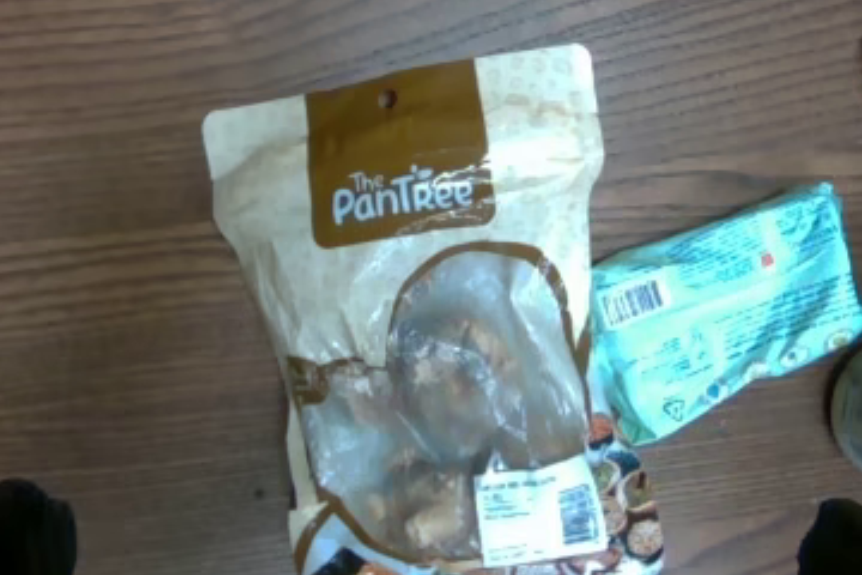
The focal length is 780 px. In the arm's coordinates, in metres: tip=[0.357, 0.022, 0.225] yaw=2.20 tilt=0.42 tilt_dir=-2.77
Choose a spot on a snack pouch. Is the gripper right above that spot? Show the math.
Snack pouch: at (401, 183)
Going straight down, the gripper lands at: (372, 316)
Gap right in the picture ≈ 0.010 m
Gap up in the picture ≈ 0.050 m
Picture right, in the arm's axes = (cos(yaw), sin(yaw)) = (cos(2.20), sin(2.20)) = (-0.589, 0.808)
Picture up, in the arm's axes = (-sin(yaw), cos(yaw)) = (-0.808, -0.589)
Move = gap right * picture right + gap up * picture up = 0.010 * (-0.589, 0.808) + 0.050 * (-0.808, -0.589) = (-0.046, -0.021) m
Target = tip + move = (0.357, 0.022) + (-0.046, -0.021) = (0.311, 0.001) m
Distance to move = sqrt((-0.046)^2 + (-0.021)^2) = 0.051 m
Lined up (within 0.02 m)? 0.051 >= 0.02, so no
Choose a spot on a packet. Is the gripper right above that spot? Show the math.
Packet: at (726, 303)
Going straight down, the gripper lands at: (372, 316)
Gap right in the picture ≈ 0.147 m
Gap up in the picture ≈ 0.003 m
Picture right, in the arm's axes = (cos(yaw), sin(yaw)) = (cos(2.20), sin(2.20)) = (-0.589, 0.808)
Picture up, in the arm's axes = (-sin(yaw), cos(yaw)) = (-0.808, -0.589)
Move = gap right * picture right + gap up * picture up = 0.147 * (-0.589, 0.808) + 0.003 * (-0.808, -0.589) = (-0.089, 0.117) m
Target = tip + move = (0.357, 0.022) + (-0.089, 0.117) = (0.268, 0.139) m
Distance to move = sqrt((-0.089)^2 + 0.117^2) = 0.147 m
Lined up (within 0.02 m)? 0.147 >= 0.02, so no
